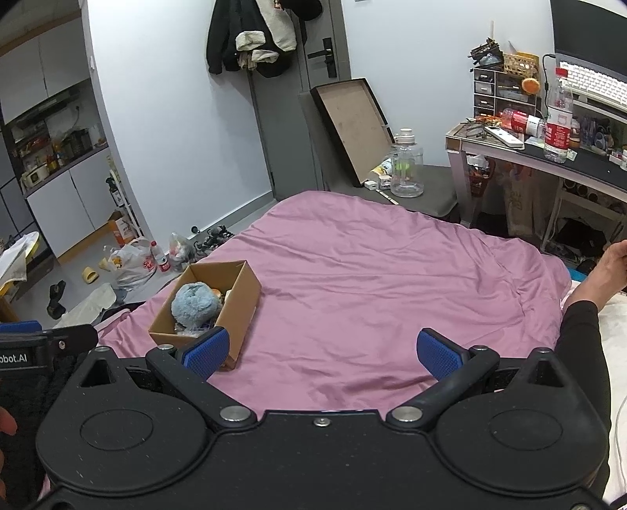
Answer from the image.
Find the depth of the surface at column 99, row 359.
Estimated at 6.9 centimeters.

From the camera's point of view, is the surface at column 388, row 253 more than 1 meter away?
no

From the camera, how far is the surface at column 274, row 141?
About 179.1 centimeters.

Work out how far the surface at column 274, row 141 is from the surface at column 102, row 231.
They're about 180.6 centimeters apart.

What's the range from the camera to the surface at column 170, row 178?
Depth: 146.9 centimeters.

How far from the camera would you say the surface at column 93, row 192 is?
Estimated at 196.5 centimeters.

